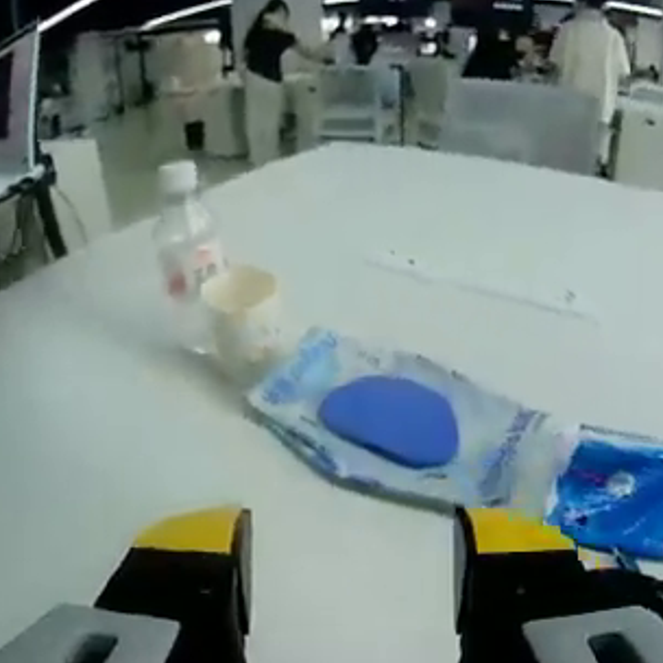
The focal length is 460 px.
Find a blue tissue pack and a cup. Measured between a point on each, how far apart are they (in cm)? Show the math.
Blue tissue pack: at (513, 448), depth ≈ 28.9 cm
Cup: at (240, 295), depth ≈ 37.9 cm
Difference in the image plane ≈ 22.7 cm
Depth difference = 37.9 - 28.9 = 9.0 cm
Total distance = √(difference in the image plane² + depth difference²) = √(22.7² + 9.0²) = 24.4 cm
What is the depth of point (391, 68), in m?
3.191
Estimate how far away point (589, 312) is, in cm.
45.1
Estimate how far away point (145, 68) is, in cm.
444.8
